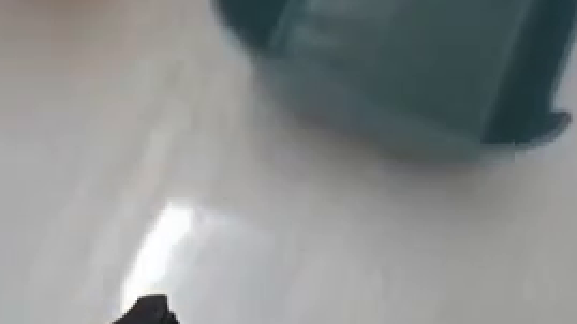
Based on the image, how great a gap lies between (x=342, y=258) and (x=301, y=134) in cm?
6.1

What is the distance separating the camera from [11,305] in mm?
307

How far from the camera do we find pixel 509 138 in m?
0.286

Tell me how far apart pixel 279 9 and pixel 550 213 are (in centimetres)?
16.0

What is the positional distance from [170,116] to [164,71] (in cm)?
2.2

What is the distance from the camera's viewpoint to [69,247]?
0.314 meters

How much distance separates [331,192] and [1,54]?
0.166 meters

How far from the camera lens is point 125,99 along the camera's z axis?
332mm

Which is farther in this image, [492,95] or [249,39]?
[492,95]

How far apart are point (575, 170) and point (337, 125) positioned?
119mm

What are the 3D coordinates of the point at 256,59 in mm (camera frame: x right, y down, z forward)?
(-11, -36, 255)

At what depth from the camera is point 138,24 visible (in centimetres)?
34.2

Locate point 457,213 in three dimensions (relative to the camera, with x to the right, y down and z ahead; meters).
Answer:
(0.080, 0.024, 0.319)

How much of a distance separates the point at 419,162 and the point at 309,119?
54 mm

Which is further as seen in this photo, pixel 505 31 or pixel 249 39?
pixel 505 31

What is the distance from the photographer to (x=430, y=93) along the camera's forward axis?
330mm

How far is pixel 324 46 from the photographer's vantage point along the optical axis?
13.17 inches

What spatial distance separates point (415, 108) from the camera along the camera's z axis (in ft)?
1.073

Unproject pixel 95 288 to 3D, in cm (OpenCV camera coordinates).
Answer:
(-8.4, 5.6, 30.9)

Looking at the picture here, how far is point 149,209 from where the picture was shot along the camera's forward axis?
31.9 centimetres
